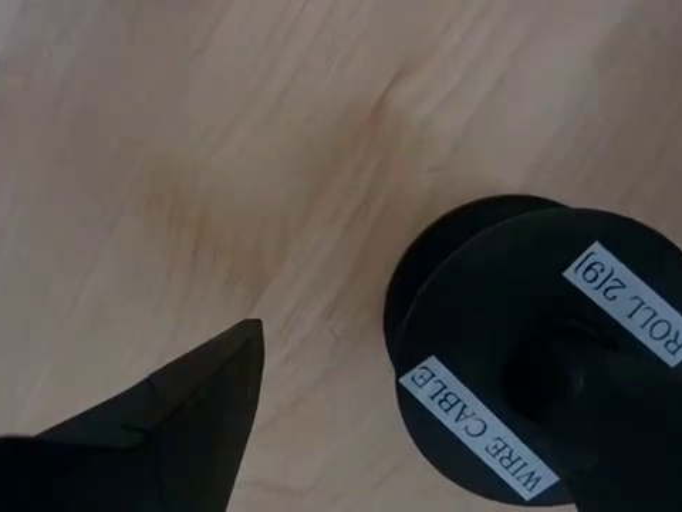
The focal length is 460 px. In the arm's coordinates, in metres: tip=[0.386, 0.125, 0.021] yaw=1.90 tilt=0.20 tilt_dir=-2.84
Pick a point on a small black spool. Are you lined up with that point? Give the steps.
Small black spool: pixel (485, 303)
Spot straight below the gripper: (393, 340)
Error right in the image ≈ 0.016 m
Error up in the image ≈ 0.013 m
Image right, in the arm's axes = (cos(yaw), sin(yaw)) = (cos(1.90), sin(1.90)) = (-0.323, 0.946)
Image up, in the arm's axes = (-sin(yaw), cos(yaw)) = (-0.946, -0.323)
Move = error right * image right + error up * image up = 0.016 * (-0.323, 0.946) + 0.013 * (-0.946, -0.323) = (-0.017, 0.011) m
Target = tip + move = (0.386, 0.125) + (-0.017, 0.011) = (0.369, 0.136) m
Length of the move = sqrt((-0.017)^2 + 0.011^2) = 0.02025 m
Lined up (within 0.02 m)? 0.02025 >= 0.02, so no
